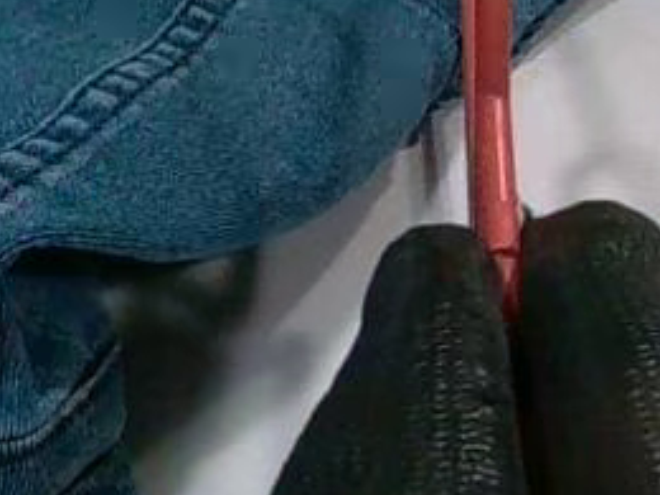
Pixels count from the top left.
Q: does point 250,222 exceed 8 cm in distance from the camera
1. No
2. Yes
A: 2.
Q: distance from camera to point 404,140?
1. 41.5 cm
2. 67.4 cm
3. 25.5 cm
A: 3.
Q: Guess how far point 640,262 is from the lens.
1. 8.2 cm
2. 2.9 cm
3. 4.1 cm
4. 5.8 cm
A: 1.
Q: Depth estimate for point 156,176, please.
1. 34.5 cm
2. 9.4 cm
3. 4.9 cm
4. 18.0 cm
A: 4.
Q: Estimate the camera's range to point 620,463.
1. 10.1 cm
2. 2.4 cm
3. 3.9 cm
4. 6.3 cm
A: 4.
